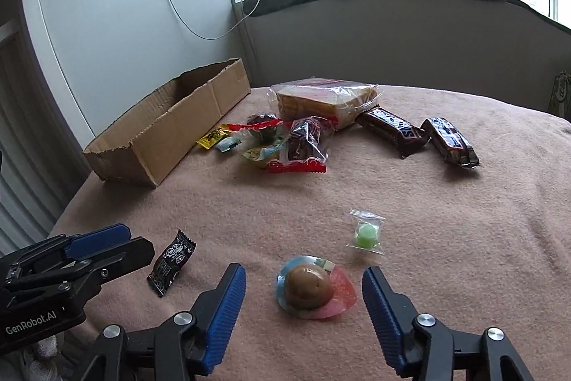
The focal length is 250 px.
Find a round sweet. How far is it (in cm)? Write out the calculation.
Pixel: (307, 286)
Opposite edges: (284, 286), (332, 286)
Apparent size = 332 − 284 = 48 px
True size ≈ 2.8 cm
Depth = focal length × true size ÷ apparent size = 250 × 2.8 ÷ 48 = 14.6 cm
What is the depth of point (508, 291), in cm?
11.6
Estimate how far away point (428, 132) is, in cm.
23.0
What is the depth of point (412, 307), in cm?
8.1
